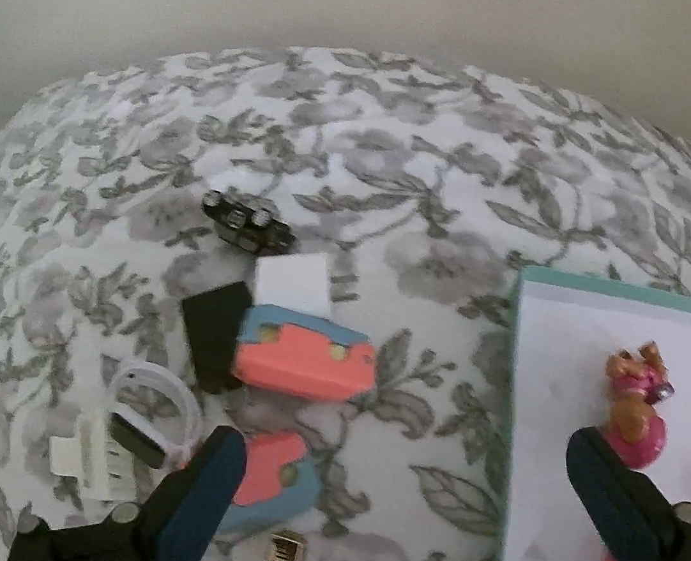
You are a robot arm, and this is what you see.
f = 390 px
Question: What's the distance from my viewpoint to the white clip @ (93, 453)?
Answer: approximately 167 millimeters

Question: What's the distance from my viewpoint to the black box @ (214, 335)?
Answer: approximately 201 millimeters

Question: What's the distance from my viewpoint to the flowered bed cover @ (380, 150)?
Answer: approximately 300 millimeters

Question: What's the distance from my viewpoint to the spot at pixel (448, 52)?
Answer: approximately 407 millimeters

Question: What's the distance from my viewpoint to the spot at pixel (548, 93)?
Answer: approximately 358 millimeters

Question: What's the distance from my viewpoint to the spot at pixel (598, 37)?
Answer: approximately 324 millimeters

